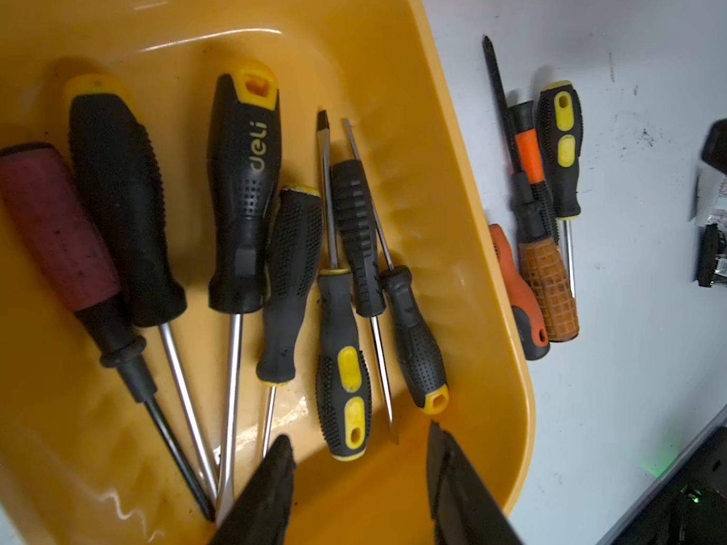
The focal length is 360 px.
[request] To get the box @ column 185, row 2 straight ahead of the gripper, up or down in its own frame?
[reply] up
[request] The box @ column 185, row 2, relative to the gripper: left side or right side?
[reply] left
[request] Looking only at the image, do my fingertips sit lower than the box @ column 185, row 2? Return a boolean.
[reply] true
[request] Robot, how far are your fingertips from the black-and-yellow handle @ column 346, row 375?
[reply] 69 mm
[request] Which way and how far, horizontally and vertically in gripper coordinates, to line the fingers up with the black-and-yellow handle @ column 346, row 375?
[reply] 7 mm to the left and 35 mm down
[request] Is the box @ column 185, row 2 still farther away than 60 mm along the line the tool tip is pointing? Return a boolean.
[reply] true
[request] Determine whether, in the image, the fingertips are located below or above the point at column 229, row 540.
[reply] above
